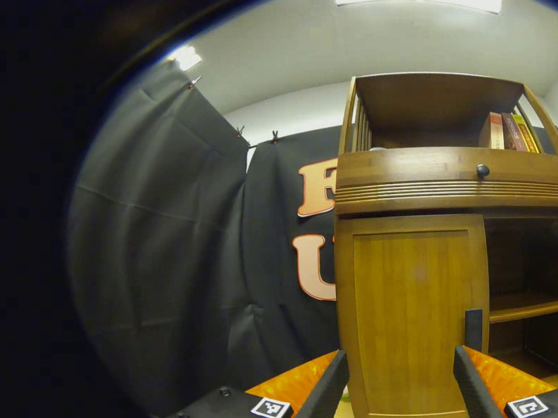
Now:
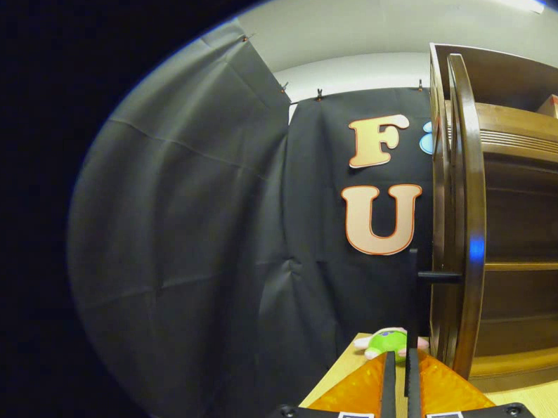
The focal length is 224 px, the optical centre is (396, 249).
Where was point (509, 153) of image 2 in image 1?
[396, 207]
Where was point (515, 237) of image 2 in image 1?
hidden
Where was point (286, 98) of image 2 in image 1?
[243, 143]
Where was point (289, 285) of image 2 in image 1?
[252, 326]
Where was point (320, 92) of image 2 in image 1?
[275, 134]
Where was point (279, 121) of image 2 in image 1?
[236, 168]
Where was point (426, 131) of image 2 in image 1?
hidden
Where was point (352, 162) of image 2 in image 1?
[300, 211]
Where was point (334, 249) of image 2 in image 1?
[293, 294]
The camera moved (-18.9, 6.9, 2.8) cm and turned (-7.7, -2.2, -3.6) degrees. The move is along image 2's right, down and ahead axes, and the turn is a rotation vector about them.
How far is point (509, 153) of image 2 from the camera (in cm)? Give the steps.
Same point in image 1: (396, 207)
Lens distortion: too large to triangulate
Depth ≈ 35.2 cm
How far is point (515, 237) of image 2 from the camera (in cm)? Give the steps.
Same point in image 1: hidden, so can't triangulate
Depth ≈ 67.2 cm
